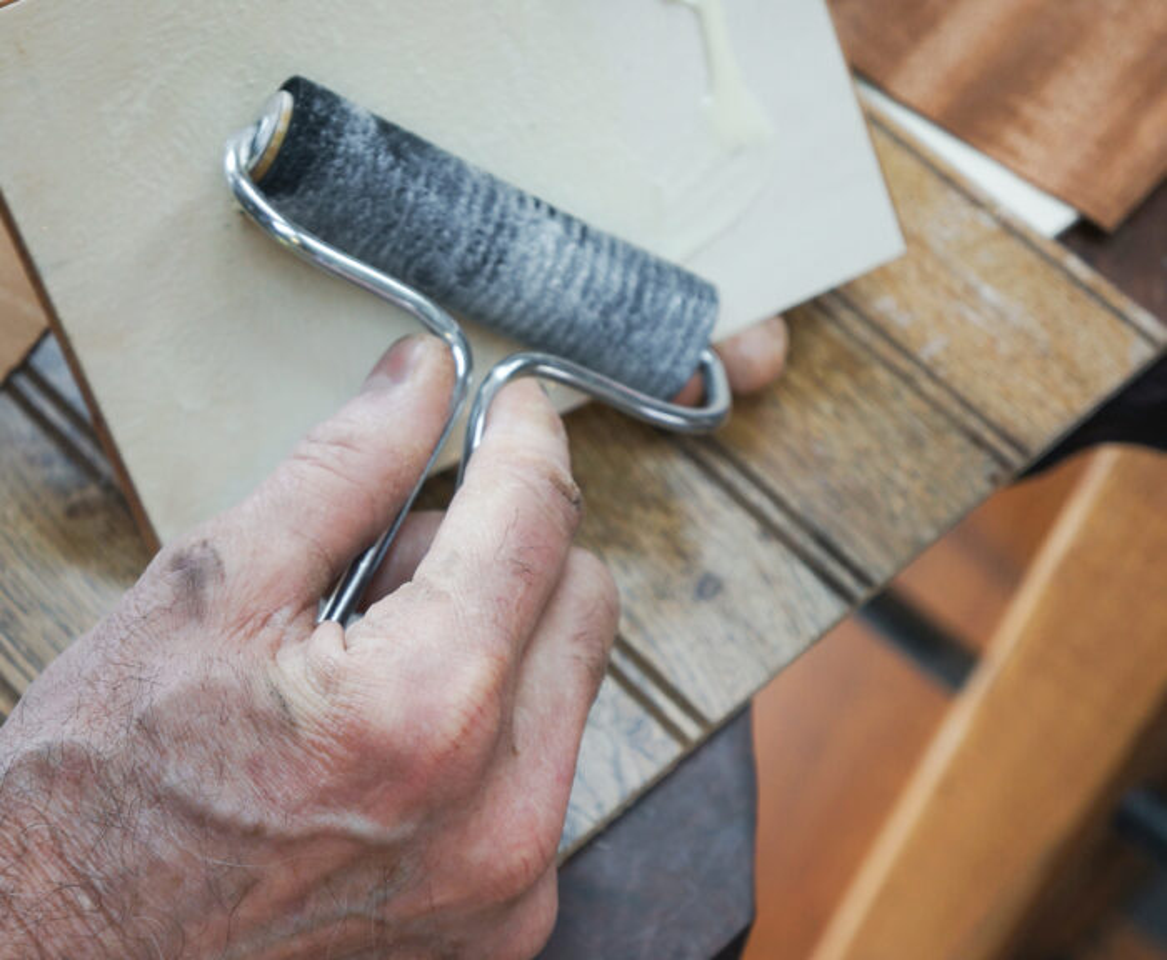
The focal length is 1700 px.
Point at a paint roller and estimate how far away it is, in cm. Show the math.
Position in the image: (475, 272)
Endpoints: (235, 137), (726, 417)
Size in pixels = √((726 - 235)² + (417 - 137)²) = 565 px
Real size ≈ 11.5 cm
Depth = focal length · real size / size in pixels = 1700 · 11.5 / 565 = 34.6 cm
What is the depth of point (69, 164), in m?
0.33
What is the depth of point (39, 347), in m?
0.37
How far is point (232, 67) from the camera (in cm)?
33.5
